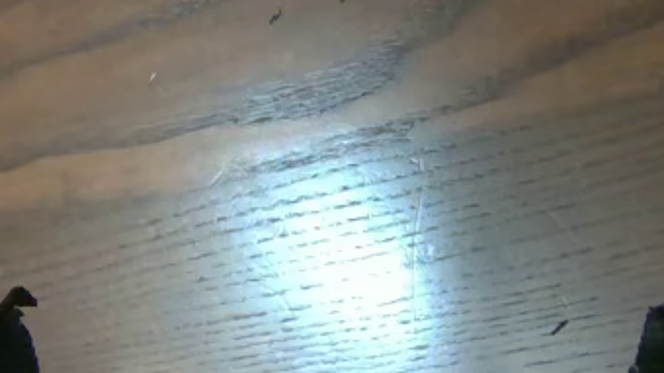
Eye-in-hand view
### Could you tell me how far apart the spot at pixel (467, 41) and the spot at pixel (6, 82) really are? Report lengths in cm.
12.7 cm

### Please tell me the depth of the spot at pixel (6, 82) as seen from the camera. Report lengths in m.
0.175 m

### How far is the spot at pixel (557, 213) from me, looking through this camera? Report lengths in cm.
17.1 cm

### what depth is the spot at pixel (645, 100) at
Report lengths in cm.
15.4 cm

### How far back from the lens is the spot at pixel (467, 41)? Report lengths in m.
0.153 m

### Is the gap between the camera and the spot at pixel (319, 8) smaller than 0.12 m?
No

